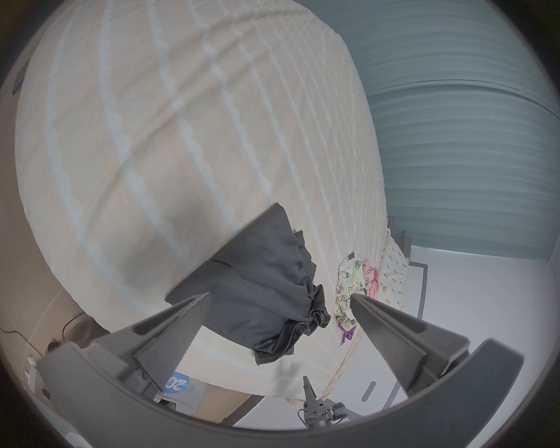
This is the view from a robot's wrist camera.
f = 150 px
| estimated 3D distance, the spot at (159,216) to the spot at (330,162) | 15 inches |
| depth offset the spot at (334,117) relative to the spot at (269,324) | 6 inches |
| distance between the spot at (334,117) and the spot at (337,337) | 35 inches |
| direct distance the spot at (367,180)–the spot at (269,324) | 29 inches |
| the spot at (330,162) observed depth | 15 inches |
